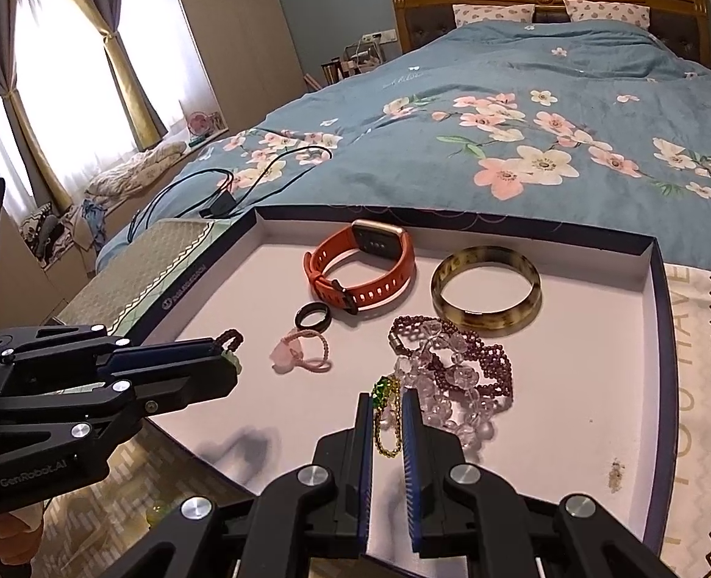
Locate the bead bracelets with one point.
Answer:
(455, 370)

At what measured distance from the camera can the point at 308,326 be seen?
22.1 centimetres

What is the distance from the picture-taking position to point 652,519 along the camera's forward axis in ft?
0.247

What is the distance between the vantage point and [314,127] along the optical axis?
3.186ft

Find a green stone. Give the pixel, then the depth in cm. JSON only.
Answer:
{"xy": [384, 414], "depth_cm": 12.1}

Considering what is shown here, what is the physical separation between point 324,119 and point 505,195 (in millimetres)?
765

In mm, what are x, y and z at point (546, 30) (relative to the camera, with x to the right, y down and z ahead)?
(838, -1217, 1256)

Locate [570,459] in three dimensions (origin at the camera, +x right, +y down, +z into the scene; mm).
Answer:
(86, 68, 121)

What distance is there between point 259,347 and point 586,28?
72.69 inches

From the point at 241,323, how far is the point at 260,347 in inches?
1.29

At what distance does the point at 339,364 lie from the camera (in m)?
0.194

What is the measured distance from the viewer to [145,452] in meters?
0.183

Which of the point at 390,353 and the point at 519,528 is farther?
the point at 390,353

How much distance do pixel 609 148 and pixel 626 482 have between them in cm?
57.5

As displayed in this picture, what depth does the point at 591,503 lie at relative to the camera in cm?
5.8

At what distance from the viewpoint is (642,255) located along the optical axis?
0.163 meters

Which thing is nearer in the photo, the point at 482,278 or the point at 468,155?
the point at 482,278

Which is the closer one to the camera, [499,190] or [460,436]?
[460,436]

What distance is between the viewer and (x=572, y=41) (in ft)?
3.765
